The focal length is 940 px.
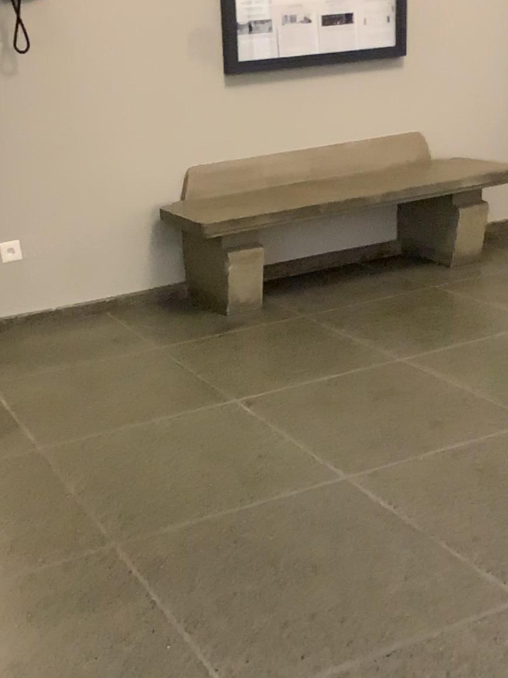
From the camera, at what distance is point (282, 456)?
2774 millimetres

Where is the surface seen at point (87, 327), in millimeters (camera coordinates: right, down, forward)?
(-727, -47, 4061)

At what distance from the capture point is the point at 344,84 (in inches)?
181

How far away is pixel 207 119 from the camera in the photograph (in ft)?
14.2

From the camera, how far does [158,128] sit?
423 cm

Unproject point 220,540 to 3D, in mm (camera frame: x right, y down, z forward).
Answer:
(-85, 503, 2332)

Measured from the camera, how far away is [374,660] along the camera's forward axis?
1.87 m

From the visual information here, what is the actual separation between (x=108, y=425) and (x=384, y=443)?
2.90ft

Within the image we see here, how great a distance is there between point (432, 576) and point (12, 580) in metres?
0.98

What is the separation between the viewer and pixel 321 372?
3401 millimetres

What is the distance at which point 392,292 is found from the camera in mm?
4317

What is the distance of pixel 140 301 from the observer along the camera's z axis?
437 centimetres

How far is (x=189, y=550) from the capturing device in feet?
7.53

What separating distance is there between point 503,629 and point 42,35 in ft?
9.85

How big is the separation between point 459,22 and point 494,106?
1.56 feet

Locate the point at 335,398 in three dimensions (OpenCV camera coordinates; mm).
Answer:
(271, 201, 3163)
